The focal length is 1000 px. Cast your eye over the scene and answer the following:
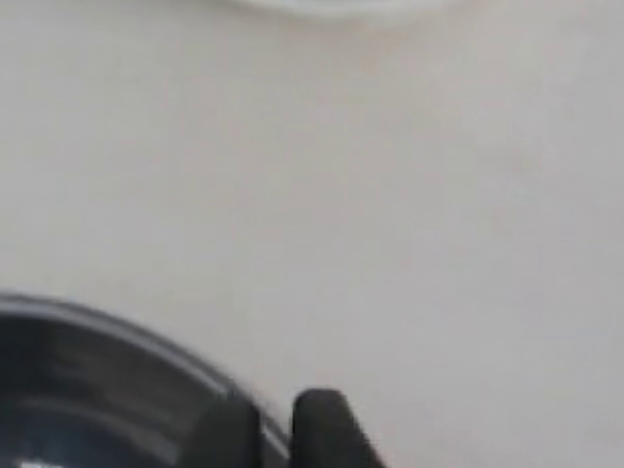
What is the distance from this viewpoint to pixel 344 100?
0.860 feet

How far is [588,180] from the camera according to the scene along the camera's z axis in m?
0.250

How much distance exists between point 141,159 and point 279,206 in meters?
0.039

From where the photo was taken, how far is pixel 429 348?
240mm

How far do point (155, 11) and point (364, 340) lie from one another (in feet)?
0.358

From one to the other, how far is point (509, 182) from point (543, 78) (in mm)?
30

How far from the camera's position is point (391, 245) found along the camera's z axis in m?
0.249

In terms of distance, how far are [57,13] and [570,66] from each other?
0.140 m

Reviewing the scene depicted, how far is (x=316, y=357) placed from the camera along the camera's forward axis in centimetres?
24.1

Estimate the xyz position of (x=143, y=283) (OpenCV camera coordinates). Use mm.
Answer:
(-42, 12, 250)

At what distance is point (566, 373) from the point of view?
0.235 meters

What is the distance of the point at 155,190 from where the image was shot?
0.258m

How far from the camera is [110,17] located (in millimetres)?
275

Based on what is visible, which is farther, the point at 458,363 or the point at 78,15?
the point at 78,15

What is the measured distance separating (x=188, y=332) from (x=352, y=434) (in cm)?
14.5

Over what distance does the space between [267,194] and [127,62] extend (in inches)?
2.19

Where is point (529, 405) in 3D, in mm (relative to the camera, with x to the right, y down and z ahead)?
(50, 39, 234)

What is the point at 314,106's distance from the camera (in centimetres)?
26.2

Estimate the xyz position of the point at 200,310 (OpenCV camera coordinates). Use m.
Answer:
(-0.028, 0.019, 0.247)
